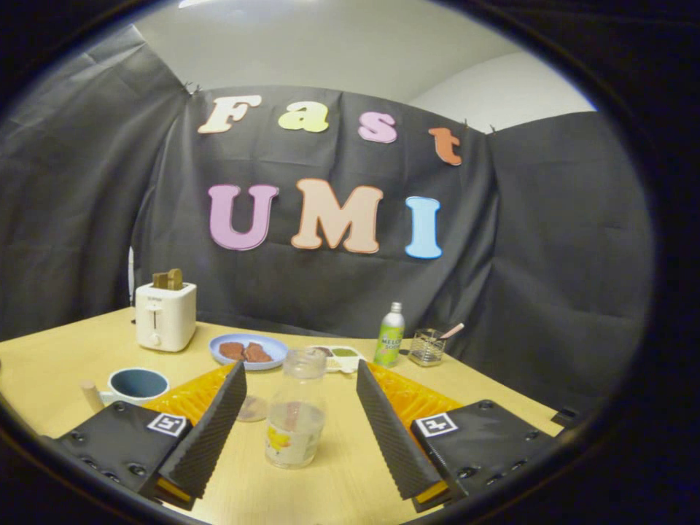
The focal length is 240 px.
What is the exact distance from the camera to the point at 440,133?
1.086 m

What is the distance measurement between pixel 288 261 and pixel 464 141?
123.3 centimetres

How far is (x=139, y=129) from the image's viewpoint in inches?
24.45

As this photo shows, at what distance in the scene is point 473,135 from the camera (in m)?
1.085

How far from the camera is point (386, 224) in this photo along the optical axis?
38.74 inches

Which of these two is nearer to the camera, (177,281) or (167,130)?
(177,281)

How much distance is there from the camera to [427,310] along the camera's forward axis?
95.5 cm

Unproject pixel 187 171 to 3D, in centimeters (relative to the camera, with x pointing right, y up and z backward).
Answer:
(-72.1, 49.8, -83.9)

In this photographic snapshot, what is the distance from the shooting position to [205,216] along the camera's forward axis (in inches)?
34.15

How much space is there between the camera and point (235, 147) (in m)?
0.905

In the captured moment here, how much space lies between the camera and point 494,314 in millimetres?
920

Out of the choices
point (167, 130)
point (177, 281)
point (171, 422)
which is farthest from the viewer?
point (167, 130)

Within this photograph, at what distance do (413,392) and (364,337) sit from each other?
0.871 meters

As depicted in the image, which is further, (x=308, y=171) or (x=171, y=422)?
(x=308, y=171)

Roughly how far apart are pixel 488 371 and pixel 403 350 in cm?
53.4

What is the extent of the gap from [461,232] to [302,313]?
804mm

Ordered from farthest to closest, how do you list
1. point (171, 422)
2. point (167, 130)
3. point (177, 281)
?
point (167, 130)
point (177, 281)
point (171, 422)

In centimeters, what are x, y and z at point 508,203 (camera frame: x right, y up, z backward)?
(78.9, 33.3, -94.5)

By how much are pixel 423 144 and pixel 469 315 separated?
3.199ft

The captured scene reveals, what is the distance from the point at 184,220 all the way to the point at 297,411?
3.357 feet

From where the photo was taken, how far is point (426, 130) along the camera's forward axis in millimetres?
1075

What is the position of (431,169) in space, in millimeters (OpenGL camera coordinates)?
(415, 518, -1049)

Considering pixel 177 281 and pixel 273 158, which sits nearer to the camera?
pixel 177 281
